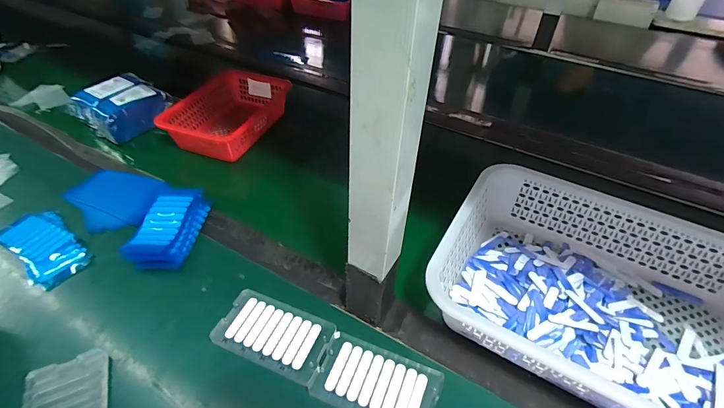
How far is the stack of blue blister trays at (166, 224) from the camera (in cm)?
51.0
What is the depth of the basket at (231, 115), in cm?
70.4
